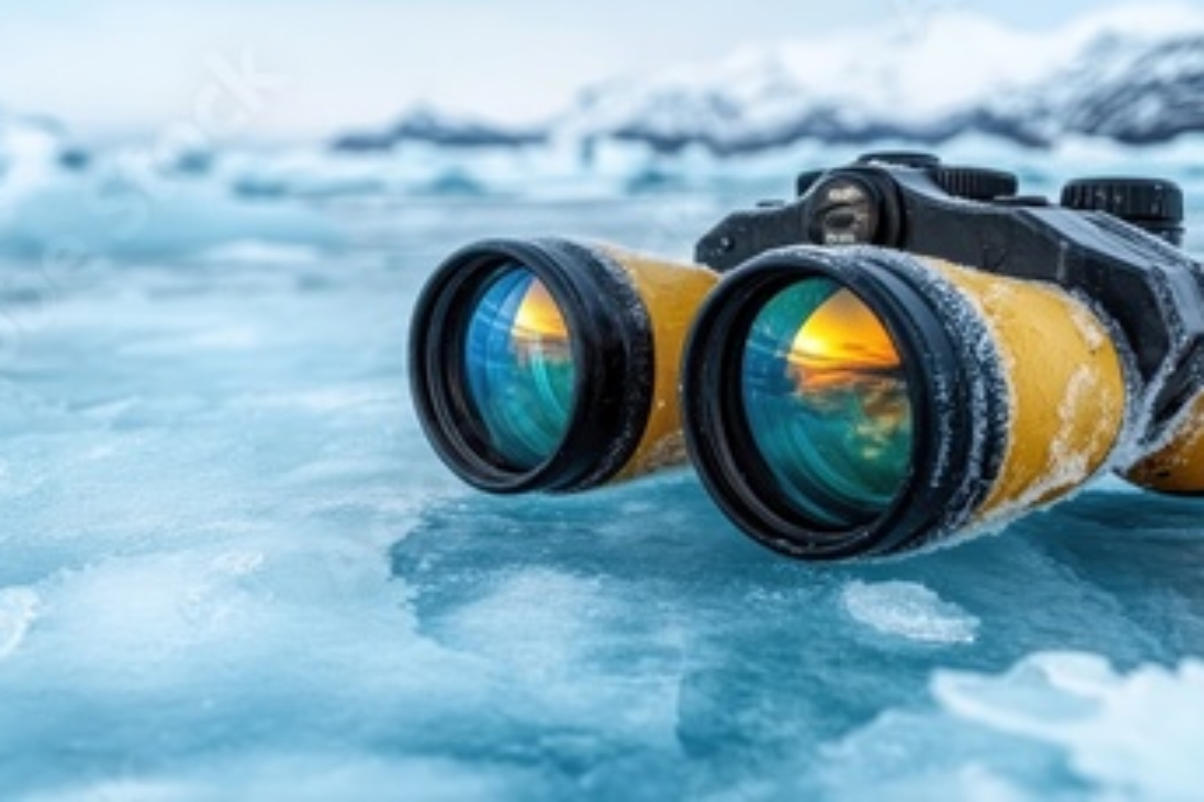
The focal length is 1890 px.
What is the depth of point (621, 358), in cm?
41.3
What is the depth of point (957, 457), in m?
0.341
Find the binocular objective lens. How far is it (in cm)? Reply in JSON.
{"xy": [827, 404], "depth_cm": 38.4}
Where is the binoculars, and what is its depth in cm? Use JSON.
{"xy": [866, 358], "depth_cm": 37.6}
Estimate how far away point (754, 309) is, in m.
0.382
